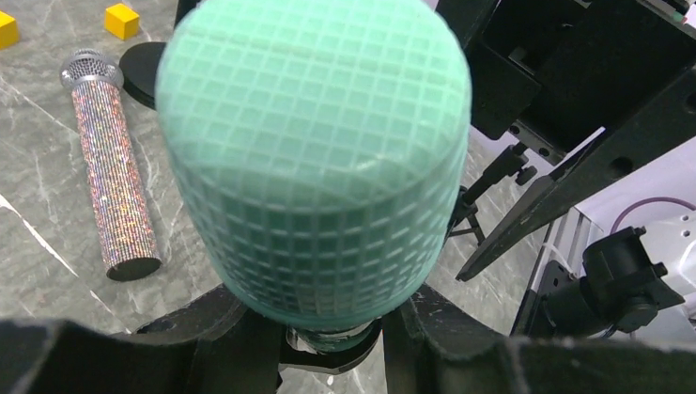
| the spot at (3, 276) z distance from camera | 0.283 meters |
| the spot at (208, 364) vs the spot at (429, 284) farther | the spot at (429, 284) |
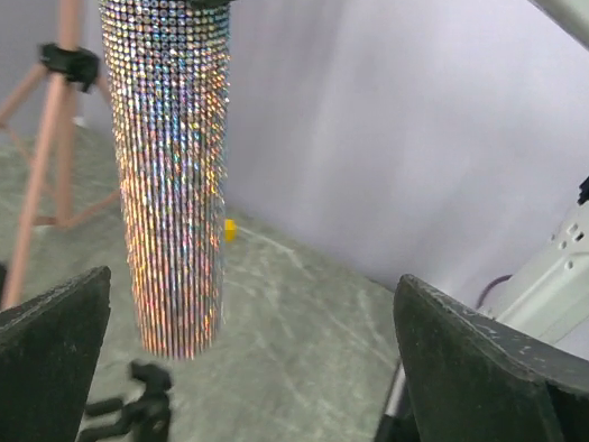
| the spot at (129, 148) z distance from camera | 0.155 meters |
| the spot at (160, 184) vs the spot at (441, 70) farther | the spot at (441, 70) |
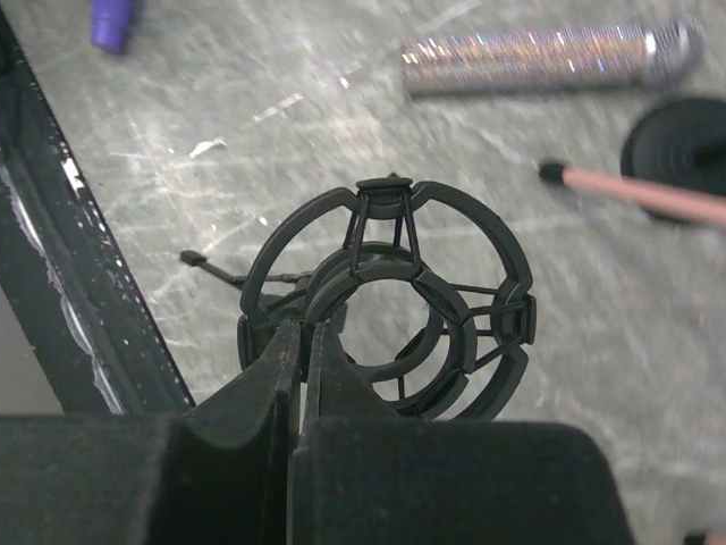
| the spot at (368, 126) z distance from camera | 0.439 meters |
